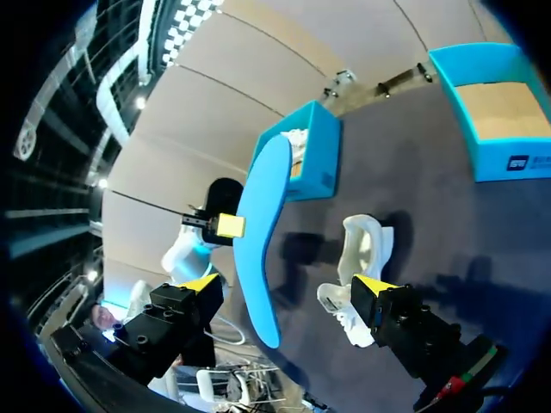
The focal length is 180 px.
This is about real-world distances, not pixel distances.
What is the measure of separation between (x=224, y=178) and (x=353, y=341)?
41.3 cm

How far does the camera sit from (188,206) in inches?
58.50

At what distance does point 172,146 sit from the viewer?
146.8 cm

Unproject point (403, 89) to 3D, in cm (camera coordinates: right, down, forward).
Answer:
(107.9, -113.9, 114.9)

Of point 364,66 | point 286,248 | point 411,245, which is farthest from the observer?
point 364,66

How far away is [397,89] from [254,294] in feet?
6.43

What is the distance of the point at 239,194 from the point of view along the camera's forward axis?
0.30 metres

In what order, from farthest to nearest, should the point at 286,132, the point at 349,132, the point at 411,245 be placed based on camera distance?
the point at 286,132 → the point at 349,132 → the point at 411,245

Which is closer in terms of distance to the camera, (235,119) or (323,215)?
(323,215)

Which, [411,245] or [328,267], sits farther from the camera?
[328,267]

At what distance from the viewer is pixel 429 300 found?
9.69 inches

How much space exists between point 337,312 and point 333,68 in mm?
2584

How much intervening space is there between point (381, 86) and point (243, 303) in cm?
204.3

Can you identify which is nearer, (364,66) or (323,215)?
(323,215)

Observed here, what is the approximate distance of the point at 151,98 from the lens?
1.15 meters

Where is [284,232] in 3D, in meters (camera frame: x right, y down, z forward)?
(-0.013, 0.080, 0.685)

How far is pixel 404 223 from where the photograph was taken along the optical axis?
34.7 cm

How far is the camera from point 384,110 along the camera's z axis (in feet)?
1.47

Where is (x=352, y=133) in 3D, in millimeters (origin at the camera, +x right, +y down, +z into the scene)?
(215, -259, 538)

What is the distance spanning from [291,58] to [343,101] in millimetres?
826

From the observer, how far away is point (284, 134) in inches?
25.71

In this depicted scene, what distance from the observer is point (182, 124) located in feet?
4.75

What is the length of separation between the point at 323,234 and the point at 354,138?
0.32 meters
